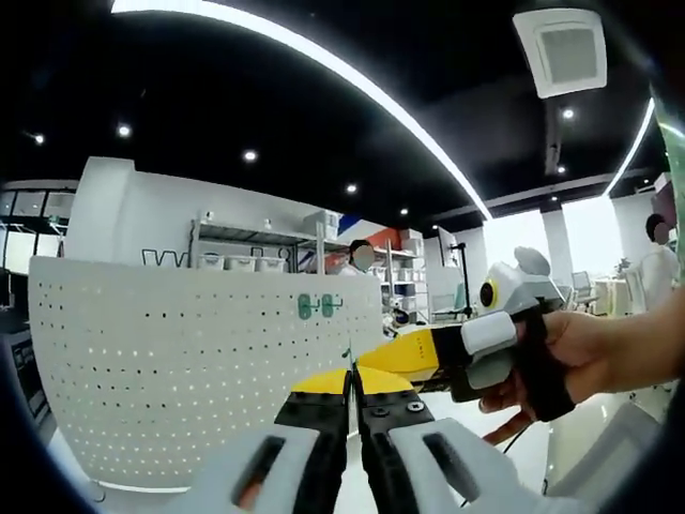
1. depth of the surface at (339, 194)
Roughly 154.6 in
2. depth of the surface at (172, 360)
Roughly 8.4 in
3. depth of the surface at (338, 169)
Roughly 125.1 in
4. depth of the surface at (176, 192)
Roughly 81.3 in
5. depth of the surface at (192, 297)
Roughly 9.9 in
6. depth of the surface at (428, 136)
Roughly 77.2 in
